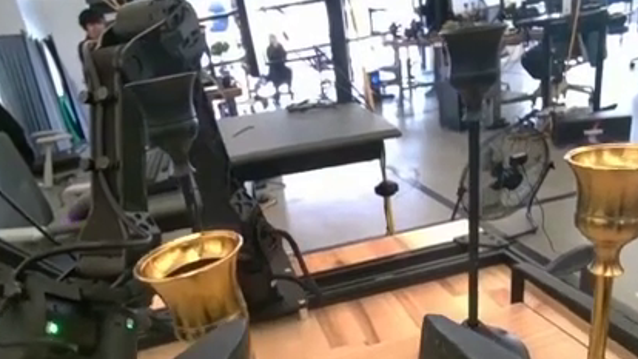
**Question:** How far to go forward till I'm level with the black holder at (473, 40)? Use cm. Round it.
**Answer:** 16 centimeters ahead.

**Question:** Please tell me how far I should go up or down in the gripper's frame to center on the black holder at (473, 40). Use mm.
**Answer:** Move the gripper 67 millimeters up.

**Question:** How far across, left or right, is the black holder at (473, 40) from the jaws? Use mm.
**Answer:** 76 millimeters to the right, roughly.

